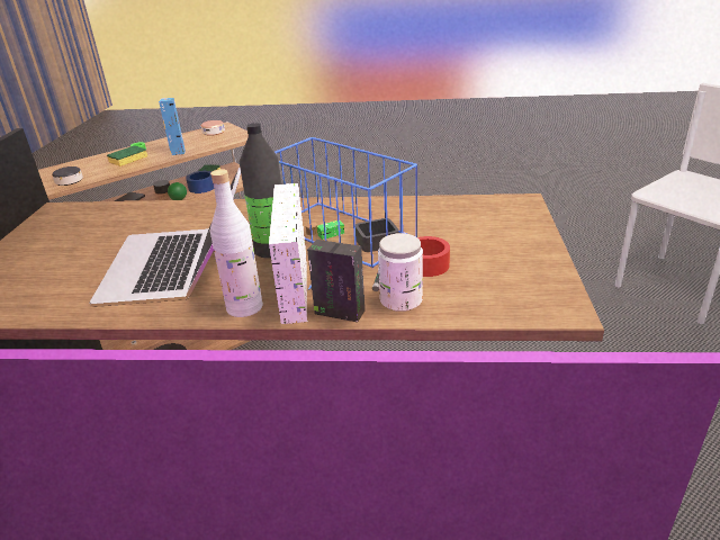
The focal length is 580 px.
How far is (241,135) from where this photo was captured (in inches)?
85.92

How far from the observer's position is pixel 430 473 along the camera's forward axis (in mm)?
819

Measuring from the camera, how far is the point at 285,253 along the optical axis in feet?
3.566

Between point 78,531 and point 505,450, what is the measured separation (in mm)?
702

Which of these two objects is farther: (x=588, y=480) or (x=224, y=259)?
(x=224, y=259)

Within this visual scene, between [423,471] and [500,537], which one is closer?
[423,471]

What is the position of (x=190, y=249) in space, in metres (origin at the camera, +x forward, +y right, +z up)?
(1.432, -0.415, 0.051)

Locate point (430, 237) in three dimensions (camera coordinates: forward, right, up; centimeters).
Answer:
(134.5, 16.2, 7.4)

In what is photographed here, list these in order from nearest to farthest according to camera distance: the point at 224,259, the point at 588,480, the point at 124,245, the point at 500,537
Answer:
1. the point at 588,480
2. the point at 500,537
3. the point at 224,259
4. the point at 124,245

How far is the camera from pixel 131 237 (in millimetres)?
1503

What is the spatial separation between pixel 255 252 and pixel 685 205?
1.862m

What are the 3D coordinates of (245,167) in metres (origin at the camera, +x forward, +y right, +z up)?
(1.286, -0.251, 0.227)

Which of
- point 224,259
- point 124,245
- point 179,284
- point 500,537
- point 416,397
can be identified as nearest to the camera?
point 416,397

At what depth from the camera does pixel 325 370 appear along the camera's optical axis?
73.3 cm

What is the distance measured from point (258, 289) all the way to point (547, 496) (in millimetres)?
664

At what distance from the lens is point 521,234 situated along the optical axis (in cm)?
143.5

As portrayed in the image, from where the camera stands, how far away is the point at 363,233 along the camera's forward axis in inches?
57.37

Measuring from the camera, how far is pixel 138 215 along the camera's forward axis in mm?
1645

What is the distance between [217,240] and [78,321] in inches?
14.64

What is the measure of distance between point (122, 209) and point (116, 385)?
3.391 ft

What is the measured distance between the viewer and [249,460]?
32.79 inches

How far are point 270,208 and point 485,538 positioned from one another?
811mm

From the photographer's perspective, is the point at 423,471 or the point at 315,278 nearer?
the point at 423,471
